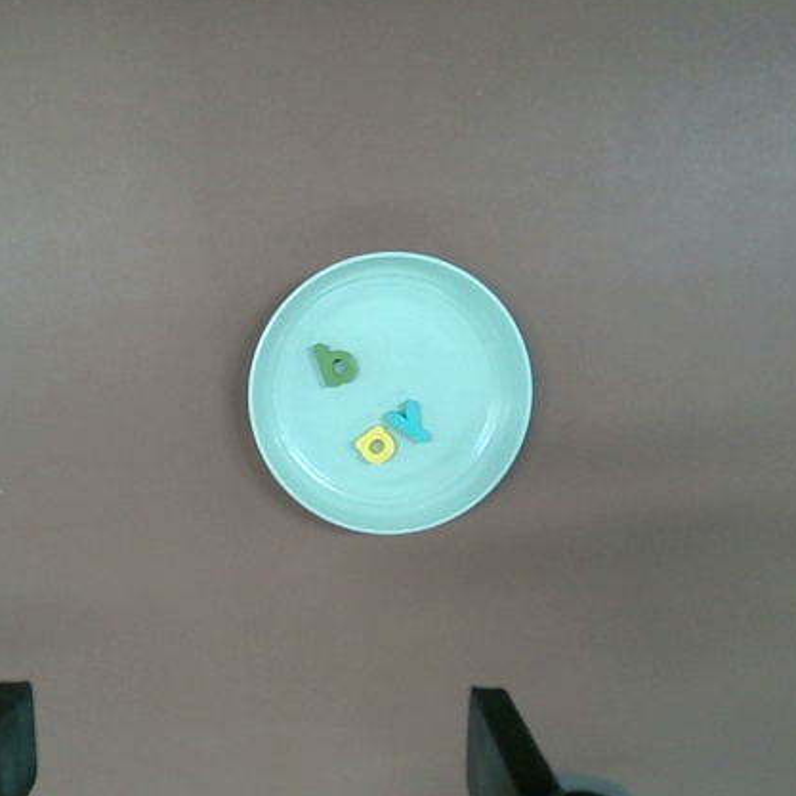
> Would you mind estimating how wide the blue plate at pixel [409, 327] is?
About 19.8 centimeters across.
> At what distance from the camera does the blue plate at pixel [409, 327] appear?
I'd estimate 52.7 centimeters.
